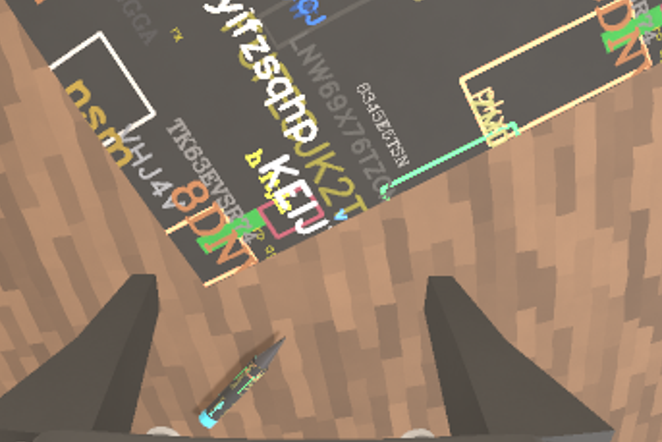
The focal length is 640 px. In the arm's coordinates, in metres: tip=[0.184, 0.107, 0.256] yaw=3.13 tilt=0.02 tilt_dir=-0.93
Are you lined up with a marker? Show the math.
Marker: pixel (240, 385)
Where the gripper would land: (296, 37)
Gap right in the picture ~ -0.045 m
Gap up in the picture ~ -0.279 m
Picture right, in the arm's axes = (cos(yaw), sin(yaw)) = (cos(3.13), sin(3.13)) = (-1.000, 0.012)
Picture up, in the arm's axes = (-sin(yaw), cos(yaw)) = (-0.012, -1.000)
Move = gap right * picture right + gap up * picture up = -0.045 * (-1.000, 0.012) + (-0.279) * (-0.012, -1.000) = (0.048, 0.278) m
Goal = tip + move = (0.184, 0.107) + (0.048, 0.278) = (0.232, 0.385) m
Length of the move = sqrt(0.048**2 + 0.278**2) = 0.282 m
Lined up (within 0.02 m)? 0.282 >= 0.02, so no
